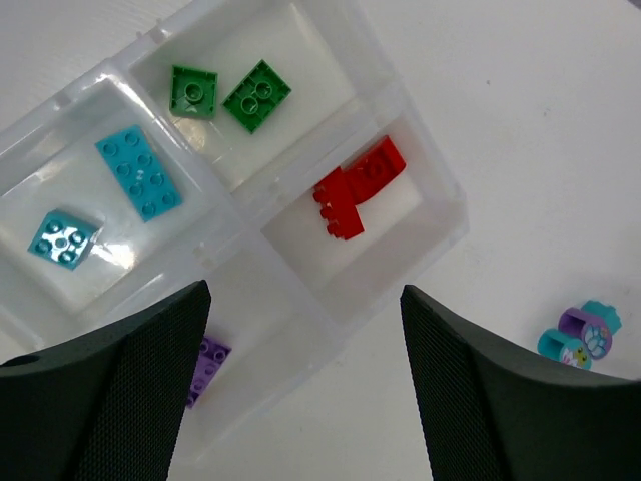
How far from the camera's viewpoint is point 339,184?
1.056 feet

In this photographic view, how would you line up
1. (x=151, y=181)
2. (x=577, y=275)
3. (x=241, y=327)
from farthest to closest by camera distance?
(x=577, y=275)
(x=241, y=327)
(x=151, y=181)

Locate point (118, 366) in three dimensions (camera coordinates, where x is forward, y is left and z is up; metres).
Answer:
(0.085, 0.044, -0.027)

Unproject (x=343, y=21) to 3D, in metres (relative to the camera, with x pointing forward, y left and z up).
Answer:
(0.297, -0.018, 0.169)

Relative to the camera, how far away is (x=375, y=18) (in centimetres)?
33.7

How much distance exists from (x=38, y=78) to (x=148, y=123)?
11.8cm

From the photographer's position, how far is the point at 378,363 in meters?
0.41

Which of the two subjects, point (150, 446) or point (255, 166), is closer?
point (150, 446)

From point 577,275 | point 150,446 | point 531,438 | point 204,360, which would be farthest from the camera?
point 577,275

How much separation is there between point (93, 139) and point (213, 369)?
0.20 m

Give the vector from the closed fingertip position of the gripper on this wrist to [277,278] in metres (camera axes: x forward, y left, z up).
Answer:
(0.119, 0.022, -0.006)

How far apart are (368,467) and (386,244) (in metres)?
0.25

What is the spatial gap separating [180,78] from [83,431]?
0.869ft

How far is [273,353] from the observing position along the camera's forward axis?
332 mm

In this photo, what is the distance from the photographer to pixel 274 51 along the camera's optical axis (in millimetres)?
314

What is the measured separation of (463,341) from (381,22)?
32.9 cm

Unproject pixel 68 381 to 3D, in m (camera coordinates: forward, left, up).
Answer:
(0.068, 0.044, -0.024)

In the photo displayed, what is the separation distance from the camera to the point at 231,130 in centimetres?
31.6

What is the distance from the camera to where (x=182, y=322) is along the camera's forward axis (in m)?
0.12

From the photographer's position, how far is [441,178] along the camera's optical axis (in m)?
0.34

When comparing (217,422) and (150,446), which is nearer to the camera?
(150,446)

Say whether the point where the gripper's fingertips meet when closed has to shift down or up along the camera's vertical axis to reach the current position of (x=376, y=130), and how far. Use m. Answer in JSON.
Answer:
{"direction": "up", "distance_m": 0.097}

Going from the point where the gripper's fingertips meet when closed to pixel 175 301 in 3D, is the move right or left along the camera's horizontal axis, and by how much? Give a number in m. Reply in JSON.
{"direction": "left", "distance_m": 0.038}

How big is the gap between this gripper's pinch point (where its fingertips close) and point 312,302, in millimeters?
137

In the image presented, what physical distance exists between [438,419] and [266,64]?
269 millimetres

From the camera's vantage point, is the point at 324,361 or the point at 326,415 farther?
the point at 326,415

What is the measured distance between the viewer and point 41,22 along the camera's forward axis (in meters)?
0.27
